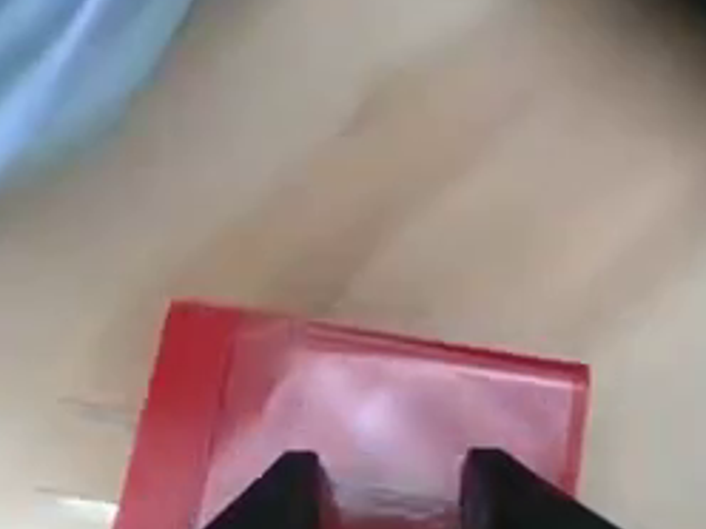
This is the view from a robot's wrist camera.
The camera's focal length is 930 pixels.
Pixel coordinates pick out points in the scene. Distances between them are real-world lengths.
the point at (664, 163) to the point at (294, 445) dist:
3 in
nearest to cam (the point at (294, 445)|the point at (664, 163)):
The point at (294, 445)
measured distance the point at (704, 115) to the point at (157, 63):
4 in
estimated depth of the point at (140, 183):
6 in
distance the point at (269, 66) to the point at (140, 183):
1 in
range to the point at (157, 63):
6 in
